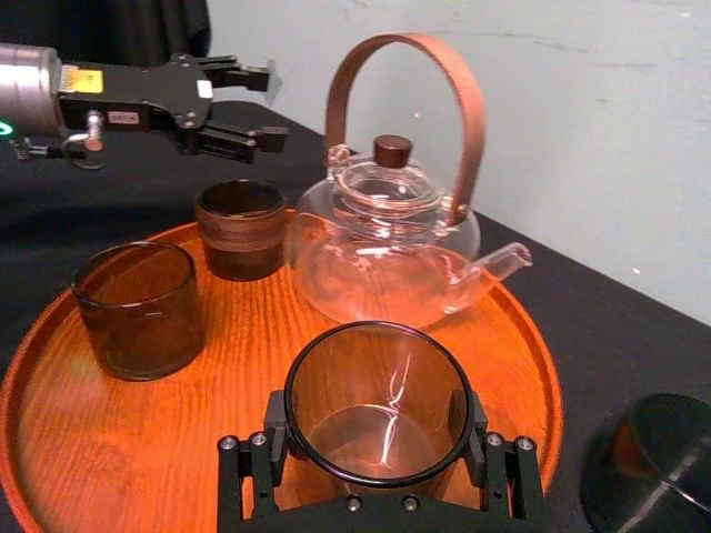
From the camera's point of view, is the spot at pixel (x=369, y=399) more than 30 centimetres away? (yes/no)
No.
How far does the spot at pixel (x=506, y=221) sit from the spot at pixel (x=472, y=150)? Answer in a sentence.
In the real scene, the spot at pixel (x=472, y=150) and the spot at pixel (x=506, y=221) are separated by 25.8 centimetres, point to point.
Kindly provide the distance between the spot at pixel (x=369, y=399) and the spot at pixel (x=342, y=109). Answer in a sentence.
A straight line from the spot at pixel (x=369, y=399) to the spot at pixel (x=342, y=109) would be 22.2 centimetres long.
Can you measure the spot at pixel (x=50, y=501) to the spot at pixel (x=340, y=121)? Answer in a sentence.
The Euclidean distance from the spot at pixel (x=50, y=501) to the spot at pixel (x=340, y=121) measures 29.0 centimetres.
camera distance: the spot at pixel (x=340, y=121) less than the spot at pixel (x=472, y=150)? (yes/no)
No.
